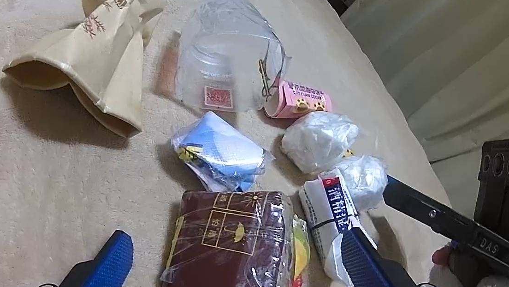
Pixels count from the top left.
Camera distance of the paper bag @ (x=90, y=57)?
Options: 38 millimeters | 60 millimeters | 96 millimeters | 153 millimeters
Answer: 96 millimeters
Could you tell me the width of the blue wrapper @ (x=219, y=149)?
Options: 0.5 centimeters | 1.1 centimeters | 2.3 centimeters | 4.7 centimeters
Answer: 4.7 centimeters
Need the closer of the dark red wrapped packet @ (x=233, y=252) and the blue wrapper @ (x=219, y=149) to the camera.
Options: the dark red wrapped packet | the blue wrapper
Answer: the dark red wrapped packet
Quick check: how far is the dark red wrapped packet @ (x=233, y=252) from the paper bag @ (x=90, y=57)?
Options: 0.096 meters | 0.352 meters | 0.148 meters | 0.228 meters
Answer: 0.096 meters
